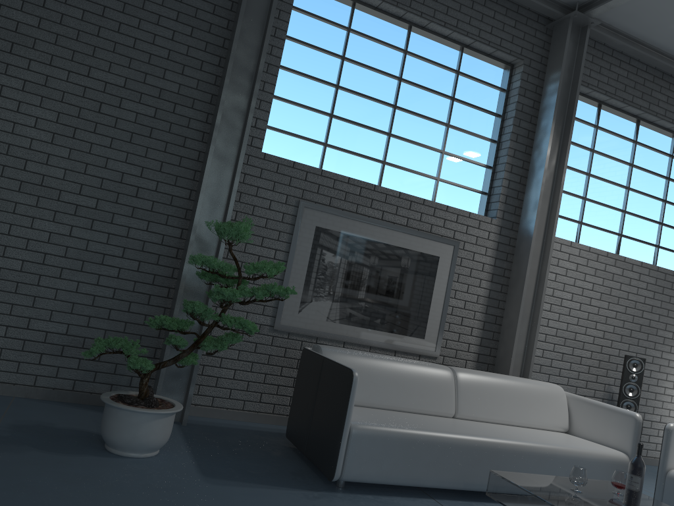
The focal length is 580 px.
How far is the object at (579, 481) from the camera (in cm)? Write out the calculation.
Opposite edges: (576, 465), (576, 493)
Physical span ≈ 14.3 cm
Span in pixels = 493 − 465 = 28 px
Distance = focal length × physical span ÷ span in pixels = 580 × 14.3 ÷ 28 = 296.2 cm
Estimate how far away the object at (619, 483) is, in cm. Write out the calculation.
Opposite edges: (620, 470), (617, 497)
Physical span ≈ 14.2 cm
Span in pixels = √((620 − 617)² + (497 − 470)²) = 27 px
Distance = focal length × physical span ÷ span in pixels = 580 × 14.2 ÷ 27 = 305.0 cm
